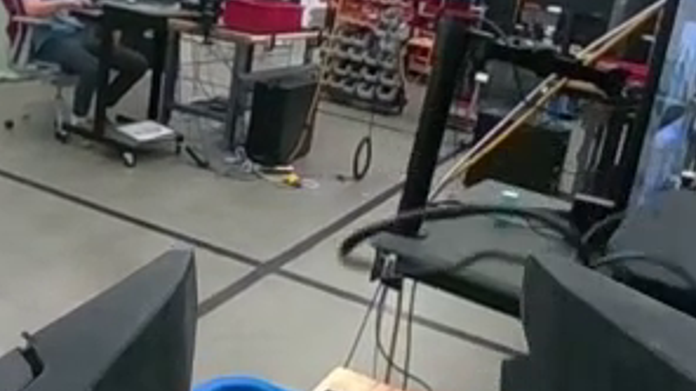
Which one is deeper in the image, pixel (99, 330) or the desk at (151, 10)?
That would be the desk at (151, 10).
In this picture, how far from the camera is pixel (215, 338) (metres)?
Maybe 2.864 metres.
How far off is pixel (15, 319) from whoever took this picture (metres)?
Roughly 2.688 metres from the viewpoint.
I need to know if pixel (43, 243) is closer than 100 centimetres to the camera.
no
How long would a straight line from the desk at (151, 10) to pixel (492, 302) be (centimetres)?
Straight line: 383.3 centimetres.
